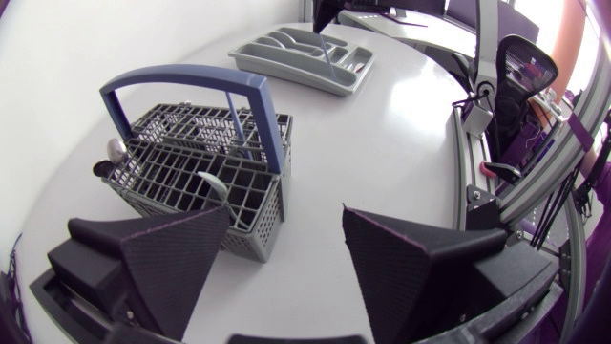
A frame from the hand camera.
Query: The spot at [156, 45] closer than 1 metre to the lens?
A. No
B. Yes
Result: B
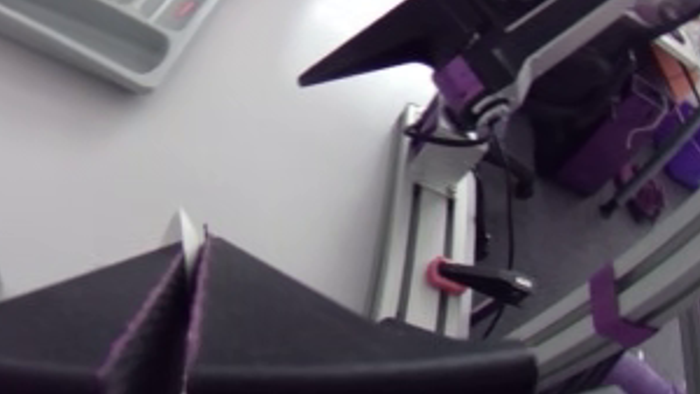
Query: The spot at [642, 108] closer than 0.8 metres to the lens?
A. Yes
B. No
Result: B
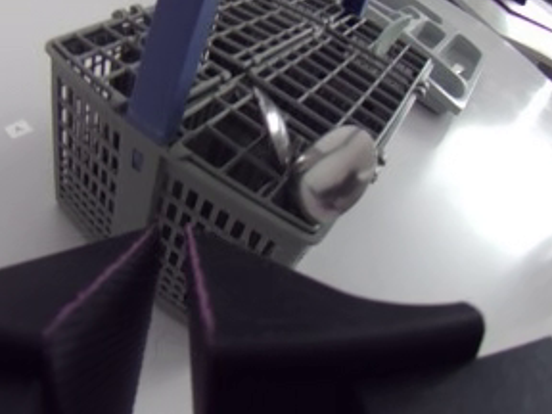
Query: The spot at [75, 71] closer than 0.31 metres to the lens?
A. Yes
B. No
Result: A
